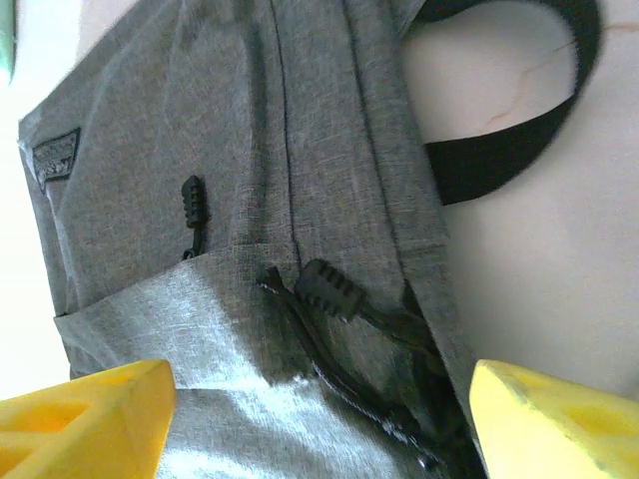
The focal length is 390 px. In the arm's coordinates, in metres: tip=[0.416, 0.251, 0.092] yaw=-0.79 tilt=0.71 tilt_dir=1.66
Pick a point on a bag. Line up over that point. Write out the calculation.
Bag: at (201, 150)
Where the gripper would land: (379, 346)
Gap right in the image ≈ -0.085 m
Gap up in the image ≈ 0.069 m
Image right, in the arm's axes = (cos(yaw), sin(yaw)) = (cos(-0.79), sin(-0.79)) = (0.704, -0.710)
Image up, in the arm's axes = (-sin(yaw), cos(yaw)) = (0.710, 0.704)
Move = gap right · image right + gap up · image up = -0.085 · (0.704, -0.710) + 0.069 · (0.710, 0.704) = (-0.011, 0.109) m
Goal = tip + move = (0.416, 0.251) + (-0.011, 0.109) = (0.405, 0.360) m
Length of the move = √((-0.011)² + 0.109²) = 0.110 m
Lined up before the move (within 0.02 m)? 0.110 ≥ 0.02, so no
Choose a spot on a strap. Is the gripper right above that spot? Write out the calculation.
Strap: at (510, 150)
Where the gripper would land: (379, 346)
Gap right in the image ≈ 0.029 m
Gap up in the image ≈ 0.062 m
Image right, in the arm's axes = (cos(yaw), sin(yaw)) = (cos(-0.79), sin(-0.79)) = (0.704, -0.710)
Image up, in the arm's axes = (-sin(yaw), cos(yaw)) = (0.710, 0.704)
Move = gap right · image right + gap up · image up = 0.029 · (0.704, -0.710) + 0.062 · (0.710, 0.704) = (0.064, 0.023) m
Goal = tip + move = (0.416, 0.251) + (0.064, 0.023) = (0.480, 0.274) m
Length of the move = √(0.064² + 0.023²) = 0.068 m
Lined up (within 0.02 m)? 0.068 ≥ 0.02, so no
